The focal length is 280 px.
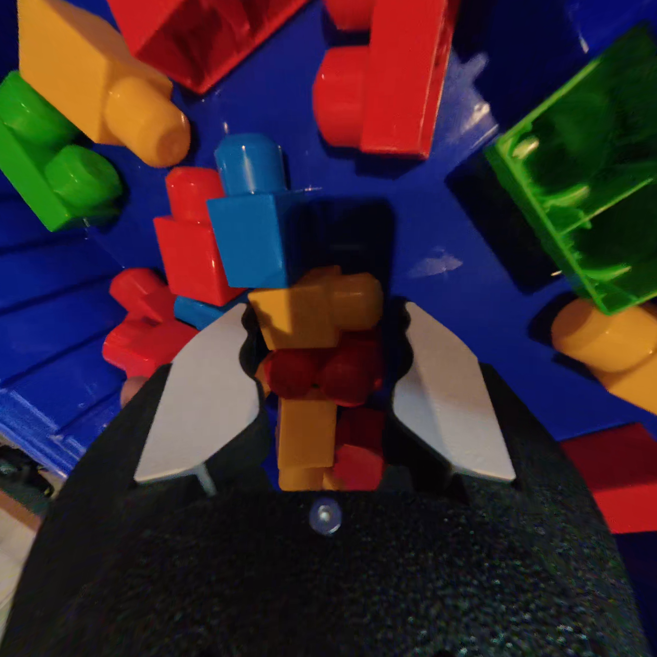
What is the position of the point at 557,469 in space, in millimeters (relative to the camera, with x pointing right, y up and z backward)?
(50, -30, -60)

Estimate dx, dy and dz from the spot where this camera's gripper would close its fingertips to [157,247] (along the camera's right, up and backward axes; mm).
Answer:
(-108, 40, -32)

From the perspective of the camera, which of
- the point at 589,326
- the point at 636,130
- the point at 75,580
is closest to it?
the point at 75,580

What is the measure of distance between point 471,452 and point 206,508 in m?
0.056

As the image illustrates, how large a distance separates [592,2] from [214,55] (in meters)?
0.130

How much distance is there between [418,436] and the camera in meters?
0.066

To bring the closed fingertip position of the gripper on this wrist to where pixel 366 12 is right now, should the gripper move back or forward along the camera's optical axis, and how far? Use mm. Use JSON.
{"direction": "back", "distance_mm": 59}

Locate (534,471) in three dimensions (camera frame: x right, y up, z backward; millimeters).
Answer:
(44, -31, -59)

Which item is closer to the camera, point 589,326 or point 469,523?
point 469,523

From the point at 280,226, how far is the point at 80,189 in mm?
118

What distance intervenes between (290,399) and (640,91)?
16.1 cm

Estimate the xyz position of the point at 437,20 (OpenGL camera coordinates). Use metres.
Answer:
(0.028, 0.079, -0.071)

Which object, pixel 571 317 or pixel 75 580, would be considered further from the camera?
pixel 571 317

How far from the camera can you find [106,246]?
18.8 centimetres

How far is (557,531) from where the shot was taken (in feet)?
0.165

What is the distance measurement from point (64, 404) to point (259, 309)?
111mm

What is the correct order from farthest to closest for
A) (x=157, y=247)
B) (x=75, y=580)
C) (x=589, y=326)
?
(x=157, y=247)
(x=589, y=326)
(x=75, y=580)

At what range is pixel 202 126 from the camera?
13.1 cm

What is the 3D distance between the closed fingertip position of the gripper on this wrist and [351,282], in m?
0.029

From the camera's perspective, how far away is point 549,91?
0.094 meters

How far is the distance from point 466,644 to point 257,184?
12.6 centimetres

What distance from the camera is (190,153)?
13.9 centimetres

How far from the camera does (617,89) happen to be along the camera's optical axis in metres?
0.073

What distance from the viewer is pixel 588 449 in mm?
146

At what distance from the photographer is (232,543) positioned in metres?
0.045

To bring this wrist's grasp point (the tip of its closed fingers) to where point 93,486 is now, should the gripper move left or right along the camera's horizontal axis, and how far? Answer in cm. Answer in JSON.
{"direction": "left", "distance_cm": 4.8}

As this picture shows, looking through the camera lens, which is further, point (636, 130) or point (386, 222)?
point (386, 222)
